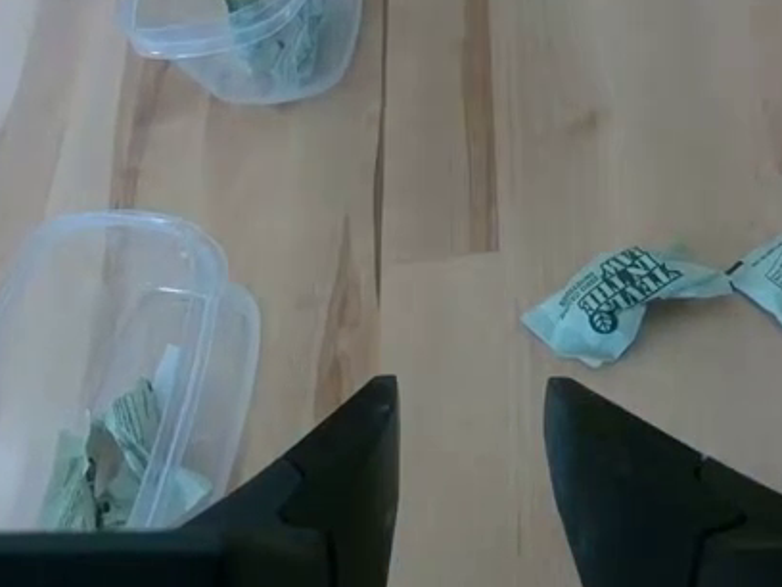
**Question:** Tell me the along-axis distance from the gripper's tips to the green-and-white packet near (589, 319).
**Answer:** Around 72 mm to go.

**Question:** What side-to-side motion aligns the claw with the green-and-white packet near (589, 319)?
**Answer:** It's 40 mm to the right.

